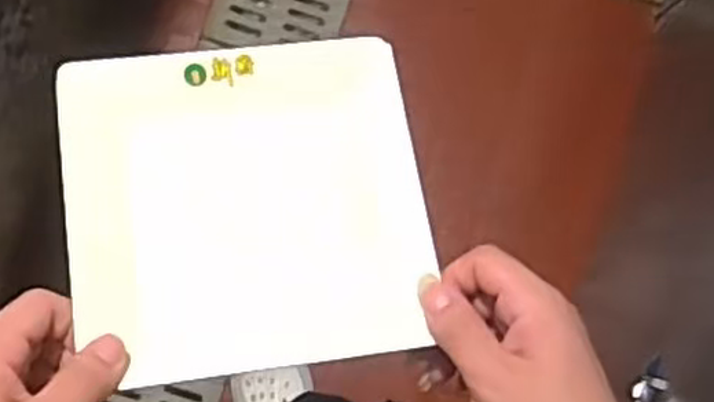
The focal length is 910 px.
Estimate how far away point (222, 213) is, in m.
0.482
